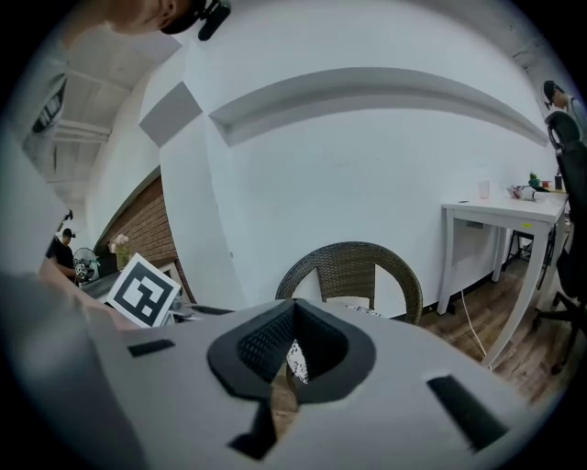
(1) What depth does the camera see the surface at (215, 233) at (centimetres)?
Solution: about 59.7 cm
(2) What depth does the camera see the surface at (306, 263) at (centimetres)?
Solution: about 67.0 cm
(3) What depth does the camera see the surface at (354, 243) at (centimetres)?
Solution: about 62.2 cm
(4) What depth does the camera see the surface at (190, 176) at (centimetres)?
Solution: about 57.3 cm
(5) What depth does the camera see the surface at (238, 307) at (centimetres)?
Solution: about 65.8 cm
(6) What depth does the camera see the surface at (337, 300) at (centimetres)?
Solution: about 64.3 cm
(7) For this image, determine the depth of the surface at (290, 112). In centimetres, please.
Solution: about 61.2 cm
